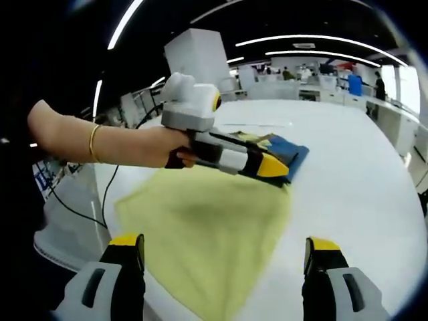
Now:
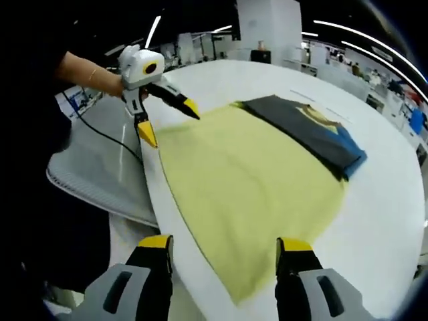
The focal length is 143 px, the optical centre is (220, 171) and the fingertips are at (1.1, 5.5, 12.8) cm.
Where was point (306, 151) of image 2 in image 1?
[243, 176]
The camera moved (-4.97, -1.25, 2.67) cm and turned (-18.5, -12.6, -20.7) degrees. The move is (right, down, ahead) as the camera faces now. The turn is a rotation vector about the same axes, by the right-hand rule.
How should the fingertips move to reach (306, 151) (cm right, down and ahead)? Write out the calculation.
In image 1: (243, 176)
Lens distortion: too large to triangulate
Estimated depth ≈ 22.3 cm
Right of the camera ≈ 15.5 cm
Down from the camera ≈ -3.6 cm
Offset = (right, down, depth) - fingertips = (15.5, -3.6, 22.3) - (1.1, 5.5, 12.8) = (14.4, -9.1, 9.5) cm
Would the fingertips close on that exact spot? no
